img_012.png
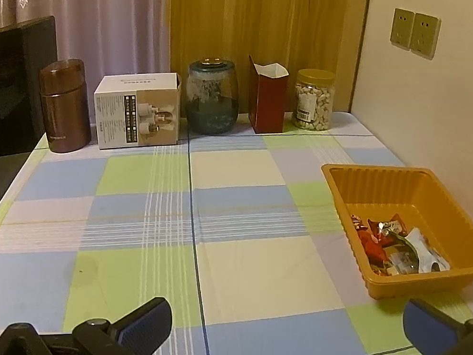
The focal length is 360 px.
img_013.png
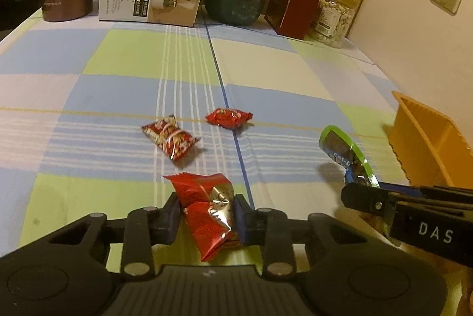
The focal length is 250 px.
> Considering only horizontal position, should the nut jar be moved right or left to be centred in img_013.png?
Left
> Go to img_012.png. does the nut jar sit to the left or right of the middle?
Right
